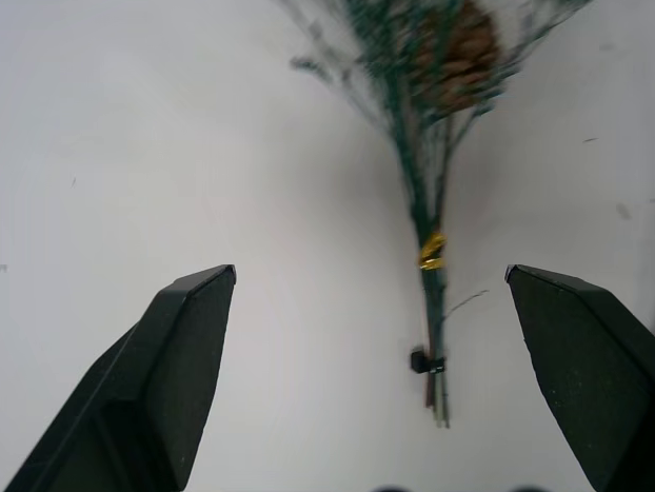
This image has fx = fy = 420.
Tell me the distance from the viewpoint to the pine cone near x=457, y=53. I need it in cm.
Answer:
It's 15.0 cm away.
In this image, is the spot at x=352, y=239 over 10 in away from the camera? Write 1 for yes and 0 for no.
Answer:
0
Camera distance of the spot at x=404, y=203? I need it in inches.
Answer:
7.2 in, roughly.
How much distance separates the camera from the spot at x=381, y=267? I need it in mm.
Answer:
Approximately 187 mm.
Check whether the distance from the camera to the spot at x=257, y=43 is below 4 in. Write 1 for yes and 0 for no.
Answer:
0
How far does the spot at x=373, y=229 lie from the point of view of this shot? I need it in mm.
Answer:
I'd say 186 mm.
